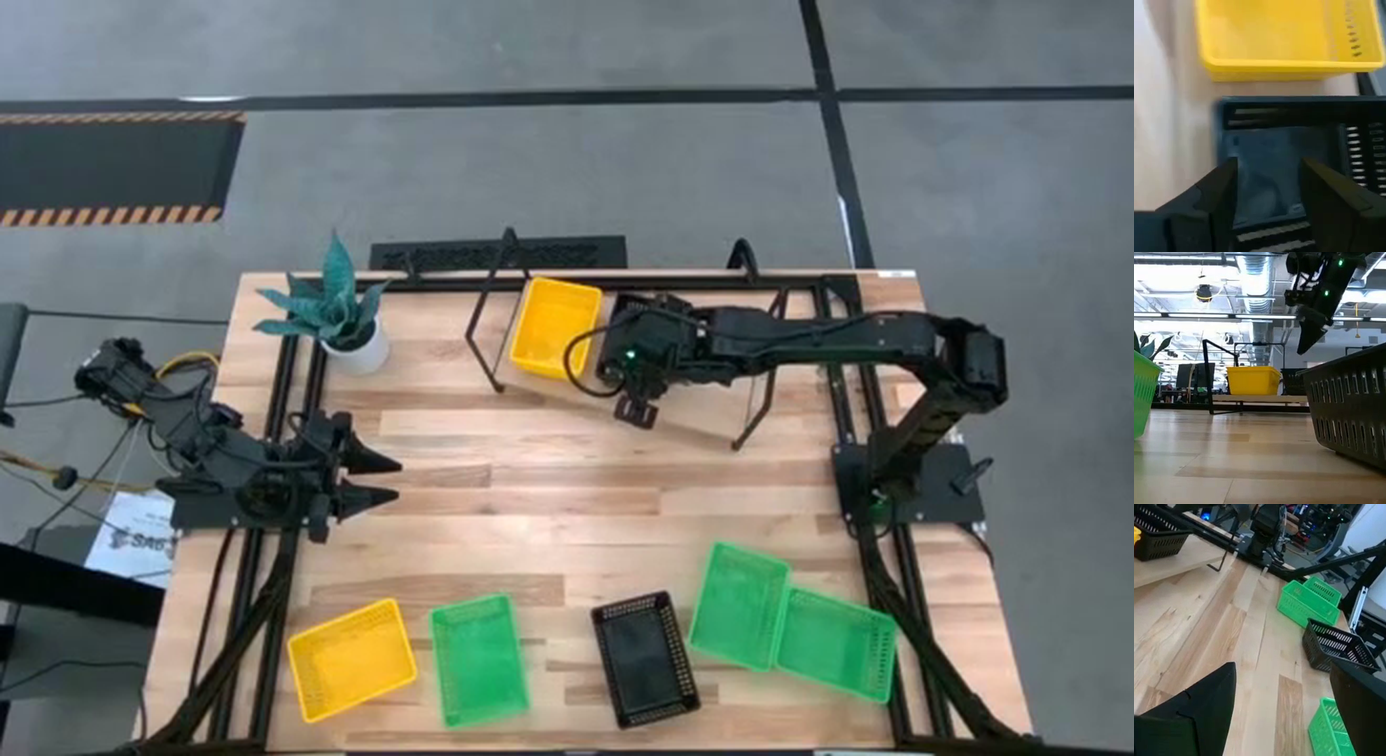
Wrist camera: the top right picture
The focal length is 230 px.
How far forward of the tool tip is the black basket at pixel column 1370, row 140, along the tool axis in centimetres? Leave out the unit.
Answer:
11.5
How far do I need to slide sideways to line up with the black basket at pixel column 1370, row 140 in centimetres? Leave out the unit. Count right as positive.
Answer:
11.6
